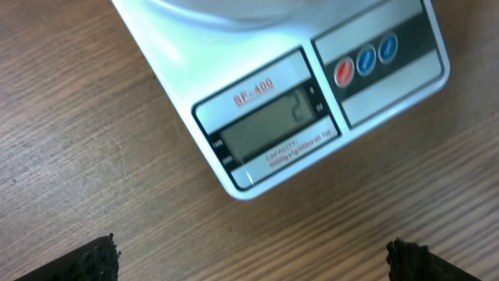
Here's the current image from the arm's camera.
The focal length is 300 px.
For alignment with the scale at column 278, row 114, what lateral step should the arm take, in metres?

Right: 0.010 metres.

In gripper-forward terms, how far away is the scale from the tips, in metres?

Approx. 0.082 metres.

Measure how far the scale sits above or below the gripper's centerline in the wrist view. (Unit: metres)

Up: 0.020 metres.

